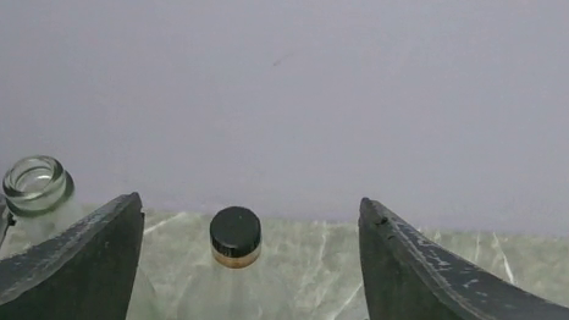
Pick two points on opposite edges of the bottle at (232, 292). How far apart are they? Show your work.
Actual size ≈ 7.2 cm
Edges: (187, 286), (289, 301)
Apparent size = √((289 - 187)² + (301 - 286)²) = 103 px
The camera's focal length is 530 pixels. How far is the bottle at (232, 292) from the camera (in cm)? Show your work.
Distance = focal length · actual size / apparent size = 530 · 7.2 / 103 = 37.0 cm
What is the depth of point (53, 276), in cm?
8.9
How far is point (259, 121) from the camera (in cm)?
49.9
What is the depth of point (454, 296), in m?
0.08
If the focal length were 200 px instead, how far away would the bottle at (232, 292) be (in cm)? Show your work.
Distance = focal length · actual size / apparent size = 200 · 7.2 / 103 = 14.0 cm
